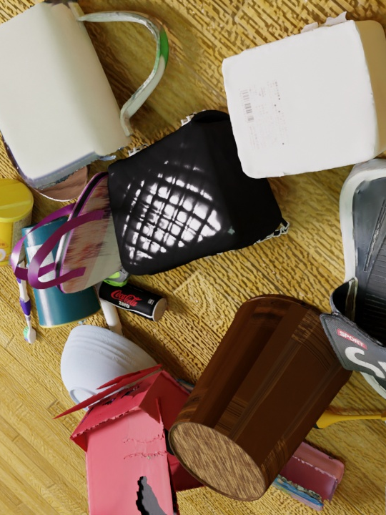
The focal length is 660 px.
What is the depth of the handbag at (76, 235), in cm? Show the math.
Edges: (14, 274), (109, 196)
True size across the view ≈ 12.3 cm
Size in pixels = sqrt((109 - 14)^2 + (274 - 196)^2) = 123 px
Depth = focal length * true size / size in pixels = 660 * 12.3 / 123 = 66.0 cm
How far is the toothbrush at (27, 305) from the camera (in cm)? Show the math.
Edges: (23, 278), (31, 344)
True size across the view ≈ 9.7 cm
Size in pixels = sqrt((31 - 23)^2 + (344 - 278)^2) = 66 px
Depth = focal length * true size / size in pixels = 660 * 9.7 / 66 = 97.0 cm
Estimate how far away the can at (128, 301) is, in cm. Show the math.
Edges: (100, 286), (165, 311)
True size across the view ≈ 8.4 cm
Size in pixels = sqrt((165 - 100)^2 + (311 - 286)^2) = 70 px
Depth = focal length * true size / size in pixels = 660 * 8.4 / 70 = 79.2 cm
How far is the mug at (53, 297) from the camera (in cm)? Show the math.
Edges: (45, 224), (71, 322)
True size across the view ≈ 12.3 cm
Size in pixels = sqrt((71 - 45)^2 + (322 - 224)^2) = 101 px
Depth = focal length * true size / size in pixels = 660 * 12.3 / 101 = 80.4 cm
